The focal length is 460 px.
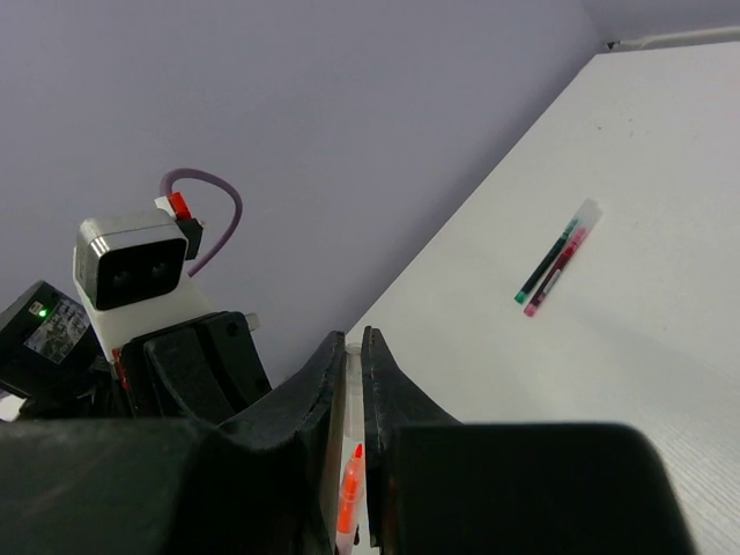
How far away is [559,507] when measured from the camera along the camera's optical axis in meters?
0.030

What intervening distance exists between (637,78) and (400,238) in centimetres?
38.0

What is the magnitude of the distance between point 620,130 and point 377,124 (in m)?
0.310

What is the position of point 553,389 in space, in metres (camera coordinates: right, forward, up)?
(0.161, 0.404, -0.097)

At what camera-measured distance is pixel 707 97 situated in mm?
475

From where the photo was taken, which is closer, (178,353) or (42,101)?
(178,353)

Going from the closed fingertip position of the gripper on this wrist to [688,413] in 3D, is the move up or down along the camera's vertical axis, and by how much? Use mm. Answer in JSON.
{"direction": "down", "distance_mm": 74}

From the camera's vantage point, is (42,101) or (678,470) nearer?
(678,470)

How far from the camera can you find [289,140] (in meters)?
0.619

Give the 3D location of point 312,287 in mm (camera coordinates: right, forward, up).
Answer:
(-93, 712, -10)

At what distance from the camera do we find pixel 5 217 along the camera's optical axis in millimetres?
539

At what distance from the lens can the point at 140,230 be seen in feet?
0.674

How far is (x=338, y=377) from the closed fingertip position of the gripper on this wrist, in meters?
0.048

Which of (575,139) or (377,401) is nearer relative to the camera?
(377,401)

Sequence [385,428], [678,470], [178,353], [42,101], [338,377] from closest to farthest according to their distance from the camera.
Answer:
[385,428] → [338,377] → [178,353] → [678,470] → [42,101]

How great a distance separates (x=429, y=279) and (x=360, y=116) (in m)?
0.247

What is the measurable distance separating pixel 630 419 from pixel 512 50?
54.4cm

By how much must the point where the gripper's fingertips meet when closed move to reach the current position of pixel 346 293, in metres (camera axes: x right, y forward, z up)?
(-0.036, 0.582, -0.001)

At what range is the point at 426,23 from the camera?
613mm

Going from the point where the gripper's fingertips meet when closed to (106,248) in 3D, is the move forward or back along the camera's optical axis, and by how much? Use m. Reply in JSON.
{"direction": "forward", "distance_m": 0.042}

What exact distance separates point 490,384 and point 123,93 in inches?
20.98

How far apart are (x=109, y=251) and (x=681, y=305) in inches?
15.87

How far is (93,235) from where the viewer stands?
7.60 inches

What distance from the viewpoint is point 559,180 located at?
1.858 ft

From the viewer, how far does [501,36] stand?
64.9 centimetres

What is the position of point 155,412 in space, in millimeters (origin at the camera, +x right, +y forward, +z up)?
(-100, 209, -61)

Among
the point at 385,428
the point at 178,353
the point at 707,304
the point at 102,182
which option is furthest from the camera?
the point at 102,182
